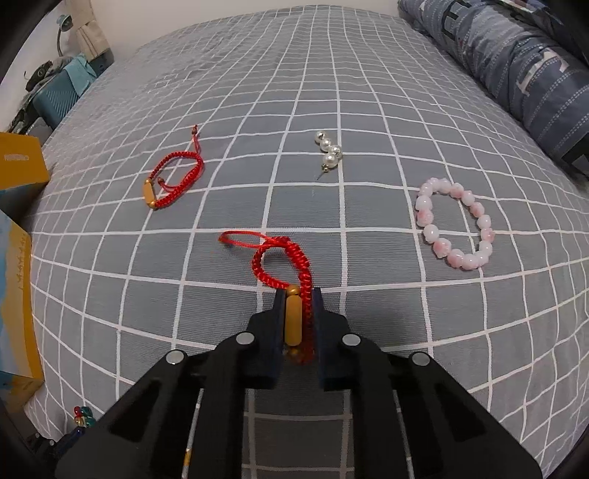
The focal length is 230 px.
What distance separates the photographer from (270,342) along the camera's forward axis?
77mm

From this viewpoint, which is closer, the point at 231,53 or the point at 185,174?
the point at 185,174

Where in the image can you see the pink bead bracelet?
(455, 225)

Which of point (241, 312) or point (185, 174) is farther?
point (185, 174)

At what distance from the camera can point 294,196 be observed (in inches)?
6.00

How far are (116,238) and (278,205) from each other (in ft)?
0.462

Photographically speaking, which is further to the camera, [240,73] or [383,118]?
[240,73]

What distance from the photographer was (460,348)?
9.9 cm

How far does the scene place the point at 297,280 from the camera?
124 millimetres

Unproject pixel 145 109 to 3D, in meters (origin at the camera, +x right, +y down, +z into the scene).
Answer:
(-0.269, -0.226, 0.276)

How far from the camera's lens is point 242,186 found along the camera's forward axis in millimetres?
159

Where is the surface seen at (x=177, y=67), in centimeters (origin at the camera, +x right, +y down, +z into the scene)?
(-32.1, -44.9, 39.4)

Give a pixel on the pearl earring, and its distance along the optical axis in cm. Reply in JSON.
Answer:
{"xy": [328, 151], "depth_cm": 17.0}

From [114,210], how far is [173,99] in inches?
9.39

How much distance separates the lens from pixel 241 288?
0.123m

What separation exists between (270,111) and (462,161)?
0.206m

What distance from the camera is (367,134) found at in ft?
0.617

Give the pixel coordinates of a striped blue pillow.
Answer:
(515, 63)

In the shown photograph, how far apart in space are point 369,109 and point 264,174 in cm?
15.2

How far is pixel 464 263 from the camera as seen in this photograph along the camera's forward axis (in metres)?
0.117
